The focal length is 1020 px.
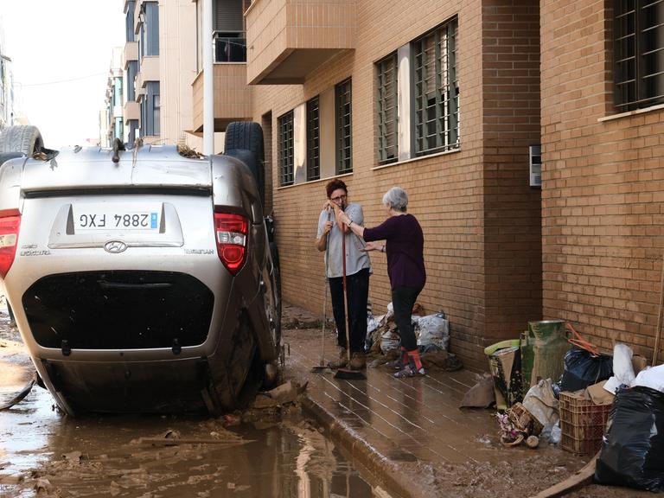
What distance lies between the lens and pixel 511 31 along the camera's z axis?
9867 mm

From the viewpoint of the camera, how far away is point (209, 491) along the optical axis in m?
5.96

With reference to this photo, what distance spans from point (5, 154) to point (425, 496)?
18.3 feet

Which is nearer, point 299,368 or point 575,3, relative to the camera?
point 575,3

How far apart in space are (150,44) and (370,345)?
1390 inches

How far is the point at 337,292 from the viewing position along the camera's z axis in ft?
34.2

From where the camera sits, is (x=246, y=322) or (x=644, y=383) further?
(x=246, y=322)

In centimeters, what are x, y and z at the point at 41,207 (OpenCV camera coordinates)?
(-202, -29, 708)

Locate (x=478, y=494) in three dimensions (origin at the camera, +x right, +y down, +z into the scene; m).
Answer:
(0.77, 1.29, 5.38)

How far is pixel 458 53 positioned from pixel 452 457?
5364mm

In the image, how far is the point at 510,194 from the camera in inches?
388

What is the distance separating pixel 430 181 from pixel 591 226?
3.72 metres

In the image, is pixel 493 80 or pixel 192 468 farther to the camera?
pixel 493 80

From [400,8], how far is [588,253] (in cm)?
559

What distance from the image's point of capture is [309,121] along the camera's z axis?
17.9m

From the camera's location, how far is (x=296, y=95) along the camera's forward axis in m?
18.6

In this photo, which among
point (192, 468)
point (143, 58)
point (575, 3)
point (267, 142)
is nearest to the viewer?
point (192, 468)

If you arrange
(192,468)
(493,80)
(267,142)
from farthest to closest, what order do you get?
1. (267,142)
2. (493,80)
3. (192,468)

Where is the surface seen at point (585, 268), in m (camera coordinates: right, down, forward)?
(1.94, 0.15, 7.77)

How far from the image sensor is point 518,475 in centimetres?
574

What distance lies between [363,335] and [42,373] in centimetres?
378

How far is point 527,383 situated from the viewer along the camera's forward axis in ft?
24.1

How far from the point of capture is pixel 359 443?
267 inches
